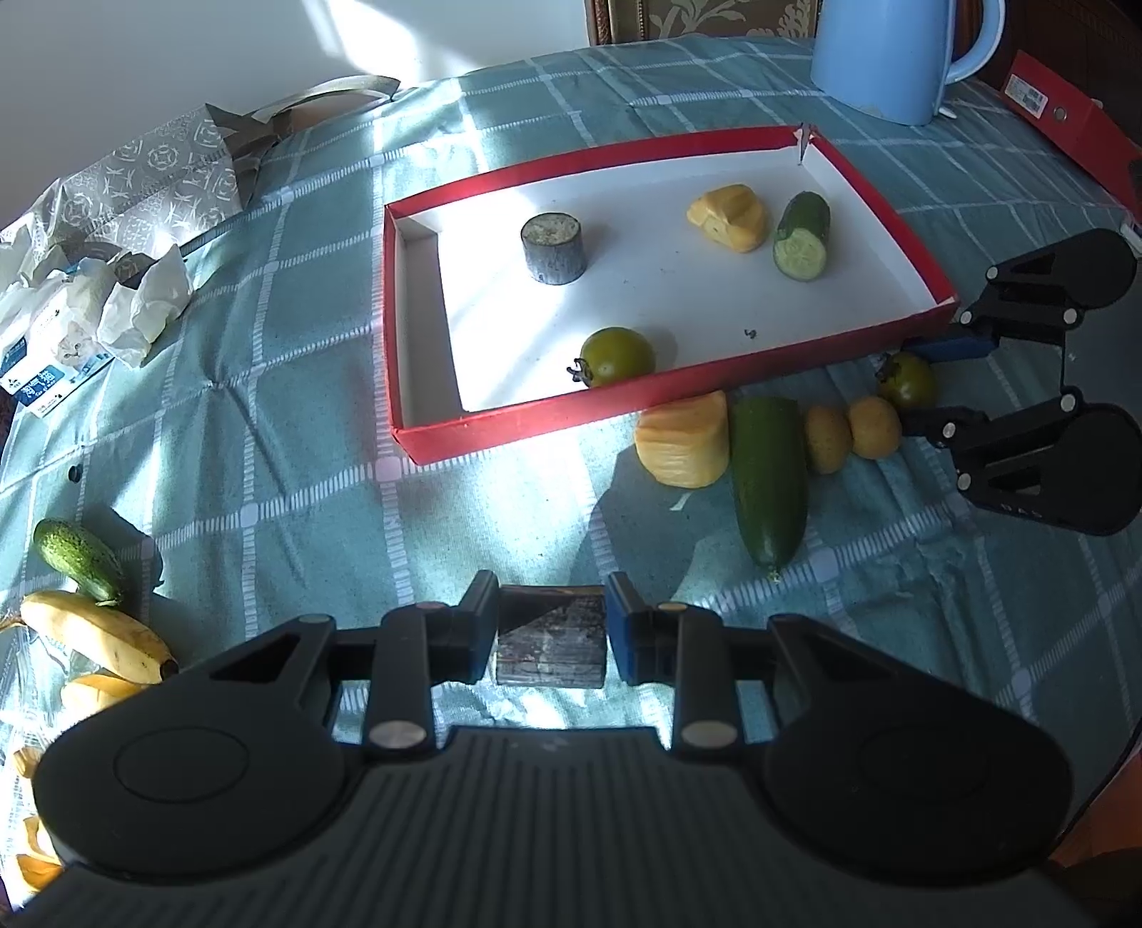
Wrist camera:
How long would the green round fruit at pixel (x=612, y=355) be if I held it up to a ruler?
about 0.038 metres
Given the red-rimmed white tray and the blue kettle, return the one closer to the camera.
the red-rimmed white tray
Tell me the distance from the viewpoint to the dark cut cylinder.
about 0.273 metres
